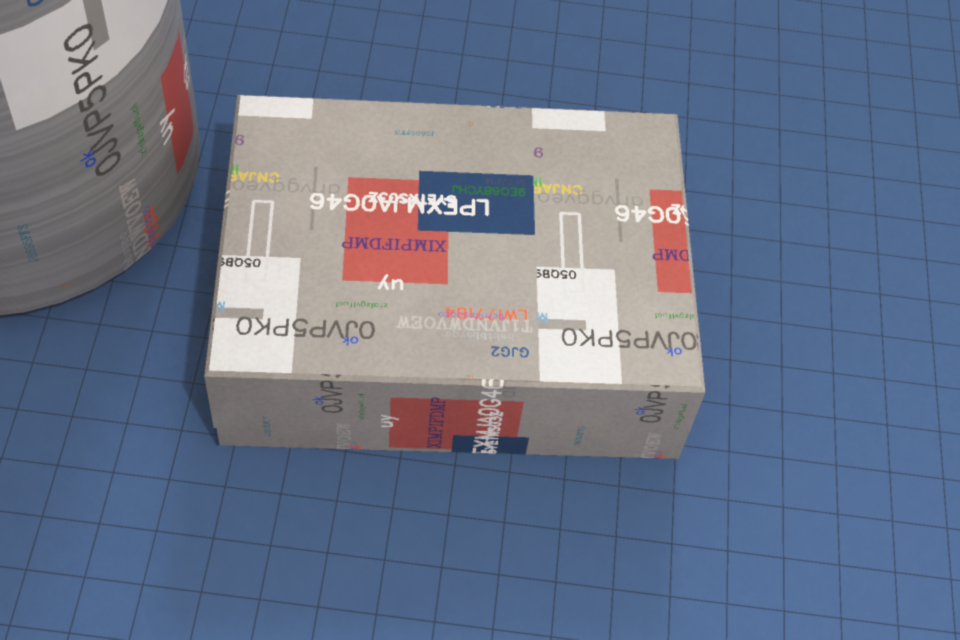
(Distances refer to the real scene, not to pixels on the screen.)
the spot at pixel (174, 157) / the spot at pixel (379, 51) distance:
0.067 m
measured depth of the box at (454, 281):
0.262 m
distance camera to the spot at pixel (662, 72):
0.331 m
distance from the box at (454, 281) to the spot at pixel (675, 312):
0.041 m
